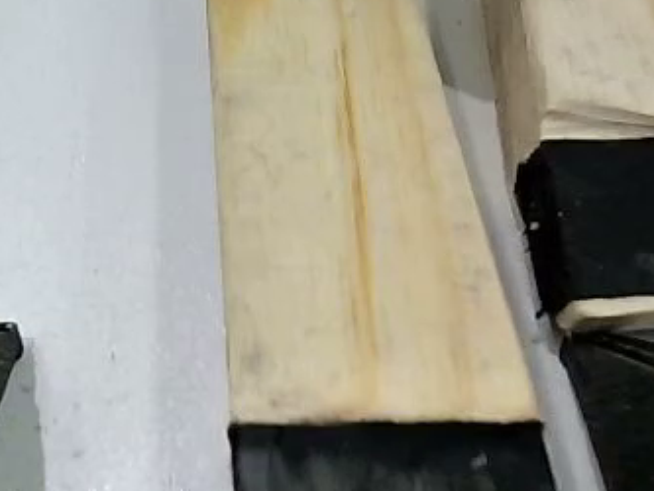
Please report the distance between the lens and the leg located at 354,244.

approximately 3.5 inches

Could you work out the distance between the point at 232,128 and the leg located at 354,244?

approximately 1.2 inches

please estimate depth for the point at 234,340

approximately 3.1 inches

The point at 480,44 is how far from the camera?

approximately 5.4 inches

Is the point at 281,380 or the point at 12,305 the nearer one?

the point at 281,380

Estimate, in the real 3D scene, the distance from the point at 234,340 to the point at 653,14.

approximately 3.5 inches

